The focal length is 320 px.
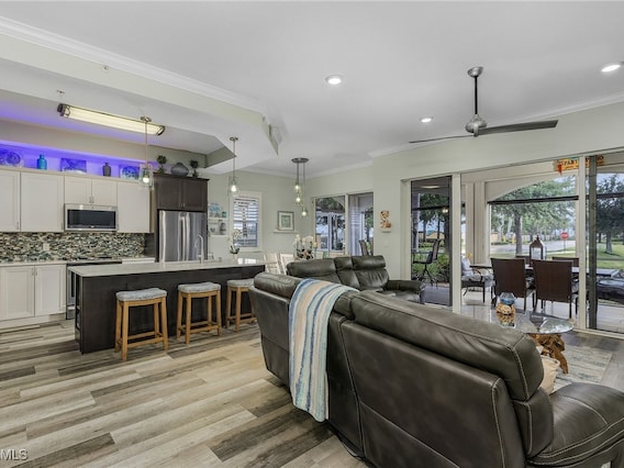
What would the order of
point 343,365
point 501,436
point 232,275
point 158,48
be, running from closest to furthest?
point 501,436
point 343,365
point 158,48
point 232,275

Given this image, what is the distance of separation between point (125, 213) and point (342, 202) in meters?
4.81

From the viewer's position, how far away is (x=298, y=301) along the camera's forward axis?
215 cm

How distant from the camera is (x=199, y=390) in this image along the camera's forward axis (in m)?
2.71

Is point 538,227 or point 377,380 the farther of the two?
point 538,227

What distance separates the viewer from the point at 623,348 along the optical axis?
12.3 feet

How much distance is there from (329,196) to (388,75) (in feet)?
16.4

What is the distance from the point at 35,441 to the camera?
201cm

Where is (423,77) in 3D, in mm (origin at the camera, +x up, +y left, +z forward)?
(1668, -1184, 3469)

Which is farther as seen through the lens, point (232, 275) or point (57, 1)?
point (232, 275)

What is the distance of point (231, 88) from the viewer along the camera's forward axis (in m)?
3.63

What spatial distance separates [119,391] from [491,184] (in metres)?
7.40

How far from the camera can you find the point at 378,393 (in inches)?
63.0

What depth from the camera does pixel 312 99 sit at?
397 centimetres

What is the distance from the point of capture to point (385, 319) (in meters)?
1.54

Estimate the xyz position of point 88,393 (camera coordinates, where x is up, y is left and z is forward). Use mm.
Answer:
(-1319, 1847, 2609)

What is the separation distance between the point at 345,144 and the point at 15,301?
18.5ft

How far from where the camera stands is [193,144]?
5.89 meters

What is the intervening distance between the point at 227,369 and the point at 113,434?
1.15 meters

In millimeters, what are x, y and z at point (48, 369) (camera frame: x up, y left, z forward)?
(-1314, 2550, 3050)

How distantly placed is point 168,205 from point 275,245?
300 cm

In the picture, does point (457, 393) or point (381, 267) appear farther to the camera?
point (381, 267)

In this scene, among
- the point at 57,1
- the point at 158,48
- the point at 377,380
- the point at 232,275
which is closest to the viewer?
the point at 377,380
